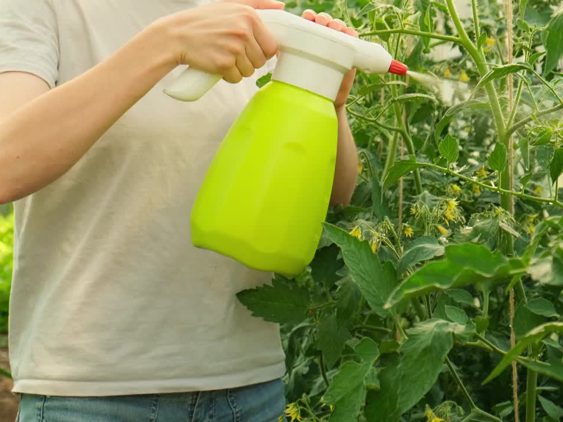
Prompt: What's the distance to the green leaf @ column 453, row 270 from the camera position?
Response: Approximately 97 cm.

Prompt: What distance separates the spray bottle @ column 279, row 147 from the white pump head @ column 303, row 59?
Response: Approximately 11 cm.

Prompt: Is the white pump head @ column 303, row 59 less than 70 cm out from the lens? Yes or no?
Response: No.

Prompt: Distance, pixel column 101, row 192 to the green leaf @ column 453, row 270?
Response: Approximately 60 cm.

